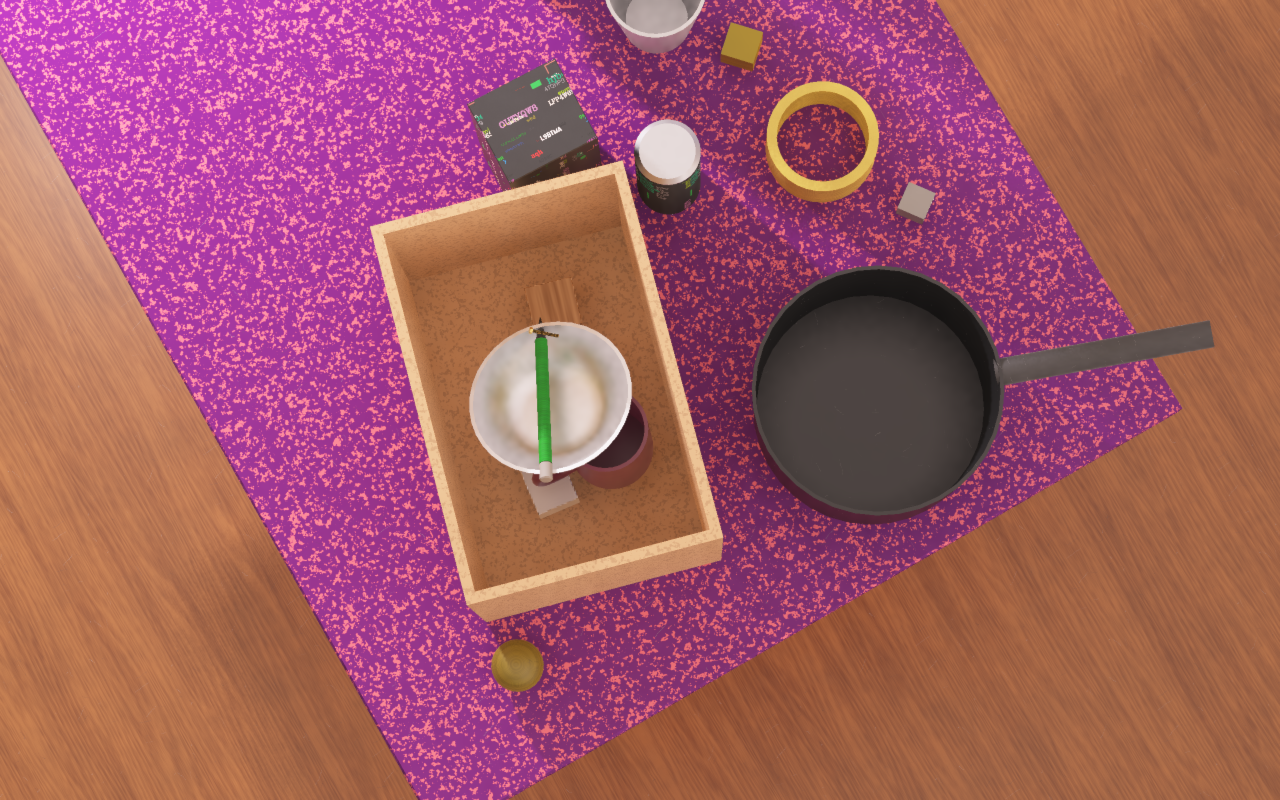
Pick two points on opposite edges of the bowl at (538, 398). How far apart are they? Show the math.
Real span ~ 12.8 cm
Edges: (470, 398), (630, 398)
Span in pixels = 630 - 470 = 160 px
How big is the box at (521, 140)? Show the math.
Real span ~ 8.4 cm
Edges: (486, 159), (581, 109)
Span in pixels = sqrt((581 - 486)**2 + (159 - 109)**2) = 107 px
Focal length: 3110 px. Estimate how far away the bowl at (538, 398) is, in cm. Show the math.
Depth = focal length * real span / span in pixels = 3110 * 12.8 / 160 = 248.8 cm
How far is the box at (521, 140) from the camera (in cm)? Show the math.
Depth = focal length * real span / span in pixels = 3110 * 8.4 / 107 = 244.1 cm
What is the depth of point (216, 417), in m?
2.588
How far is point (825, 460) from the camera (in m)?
2.570
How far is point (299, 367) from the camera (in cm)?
259.2
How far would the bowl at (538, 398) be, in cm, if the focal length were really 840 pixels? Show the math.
Depth = focal length * real span / span in pixels = 840 * 12.8 / 160 = 67.2 cm
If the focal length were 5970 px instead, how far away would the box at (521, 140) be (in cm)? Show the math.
Depth = focal length * real span / span in pixels = 5970 * 8.4 / 107 = 468.7 cm
